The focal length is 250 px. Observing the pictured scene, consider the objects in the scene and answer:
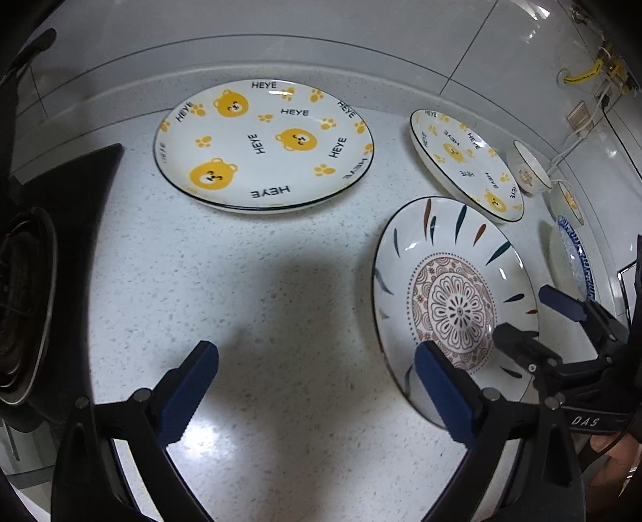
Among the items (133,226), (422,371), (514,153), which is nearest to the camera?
(422,371)

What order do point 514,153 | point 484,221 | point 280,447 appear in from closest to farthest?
point 280,447
point 484,221
point 514,153

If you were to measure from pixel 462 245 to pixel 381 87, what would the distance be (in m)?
0.237

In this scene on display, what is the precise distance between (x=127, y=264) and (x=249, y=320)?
0.107 meters

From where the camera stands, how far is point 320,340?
0.160 meters

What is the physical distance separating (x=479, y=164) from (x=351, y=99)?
0.713 ft

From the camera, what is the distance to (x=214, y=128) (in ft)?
0.689

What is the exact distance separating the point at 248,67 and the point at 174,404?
318 mm

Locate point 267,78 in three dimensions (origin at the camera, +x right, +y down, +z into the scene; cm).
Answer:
(-6.3, -22.1, 23.5)

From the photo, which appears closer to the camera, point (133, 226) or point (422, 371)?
point (422, 371)

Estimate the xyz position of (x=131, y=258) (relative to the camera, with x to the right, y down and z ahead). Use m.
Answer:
(-0.145, -0.003, 0.149)

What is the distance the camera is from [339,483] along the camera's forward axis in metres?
0.118

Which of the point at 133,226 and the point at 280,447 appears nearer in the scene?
the point at 280,447

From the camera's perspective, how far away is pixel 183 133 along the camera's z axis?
0.190m

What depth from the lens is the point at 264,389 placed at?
0.139 m

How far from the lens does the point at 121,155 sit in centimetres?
18.3

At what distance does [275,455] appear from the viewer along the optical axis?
4.74 inches

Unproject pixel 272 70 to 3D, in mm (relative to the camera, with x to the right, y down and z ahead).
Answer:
(-56, -227, 229)

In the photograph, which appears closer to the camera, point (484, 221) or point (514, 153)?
point (484, 221)

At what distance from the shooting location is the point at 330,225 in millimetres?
200

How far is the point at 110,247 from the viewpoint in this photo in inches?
5.81

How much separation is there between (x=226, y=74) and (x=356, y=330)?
0.304 m

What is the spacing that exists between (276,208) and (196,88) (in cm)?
21.9
